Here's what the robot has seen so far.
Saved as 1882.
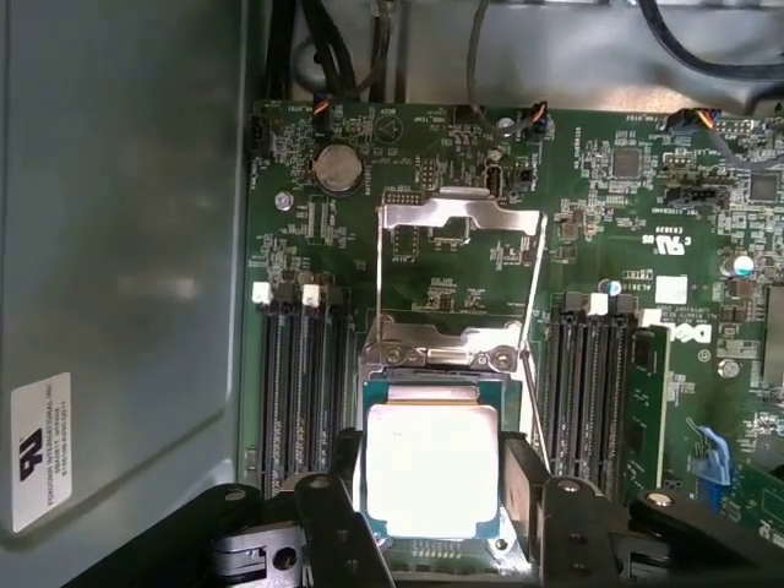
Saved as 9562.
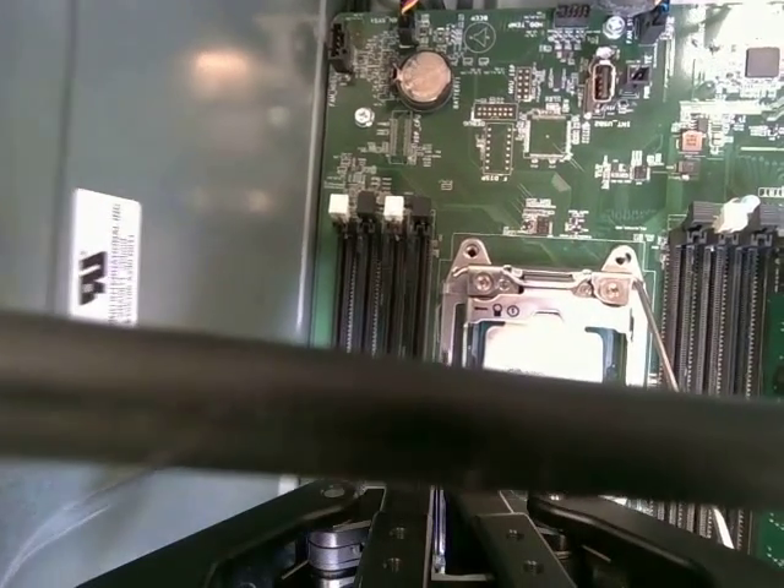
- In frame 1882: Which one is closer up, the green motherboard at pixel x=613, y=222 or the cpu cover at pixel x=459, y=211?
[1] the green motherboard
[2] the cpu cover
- 2
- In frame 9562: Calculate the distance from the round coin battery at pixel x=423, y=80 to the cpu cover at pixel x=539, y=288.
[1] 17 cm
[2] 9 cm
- 2
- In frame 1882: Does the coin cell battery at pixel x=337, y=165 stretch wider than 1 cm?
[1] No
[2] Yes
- 2
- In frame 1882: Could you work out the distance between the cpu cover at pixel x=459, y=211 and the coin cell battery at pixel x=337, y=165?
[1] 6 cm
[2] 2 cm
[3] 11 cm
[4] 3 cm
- 1
